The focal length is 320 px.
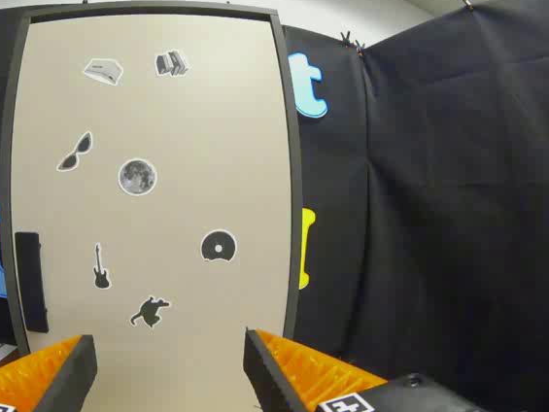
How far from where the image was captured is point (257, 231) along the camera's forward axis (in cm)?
39.5

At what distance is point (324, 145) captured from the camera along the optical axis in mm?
1330

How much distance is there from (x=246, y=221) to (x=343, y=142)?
105.6cm

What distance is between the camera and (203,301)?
14.58 inches

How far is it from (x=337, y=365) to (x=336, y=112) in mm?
1347

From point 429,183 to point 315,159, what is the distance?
0.504m

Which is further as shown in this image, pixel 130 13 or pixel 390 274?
pixel 390 274

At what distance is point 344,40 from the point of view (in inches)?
52.56

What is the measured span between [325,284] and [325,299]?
0.078 m

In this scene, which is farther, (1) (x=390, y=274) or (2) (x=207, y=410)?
(1) (x=390, y=274)

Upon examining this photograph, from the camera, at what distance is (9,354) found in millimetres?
413

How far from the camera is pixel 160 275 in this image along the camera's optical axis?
0.351m

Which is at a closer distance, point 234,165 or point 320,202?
point 234,165

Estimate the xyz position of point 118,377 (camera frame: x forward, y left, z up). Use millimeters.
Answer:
(329, 185, -268)

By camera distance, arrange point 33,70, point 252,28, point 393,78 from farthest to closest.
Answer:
point 393,78
point 252,28
point 33,70

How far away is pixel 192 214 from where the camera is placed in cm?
36.5

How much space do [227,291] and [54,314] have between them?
0.722 feet

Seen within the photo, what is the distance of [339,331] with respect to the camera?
133.5 cm

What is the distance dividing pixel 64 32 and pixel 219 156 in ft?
0.968

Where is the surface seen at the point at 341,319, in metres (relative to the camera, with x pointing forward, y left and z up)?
(1.337, -0.332, -0.565)

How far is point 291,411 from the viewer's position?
8.5 centimetres

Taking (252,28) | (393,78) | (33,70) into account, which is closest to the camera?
(33,70)

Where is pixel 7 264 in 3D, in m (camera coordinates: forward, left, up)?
(0.274, 0.309, -0.087)
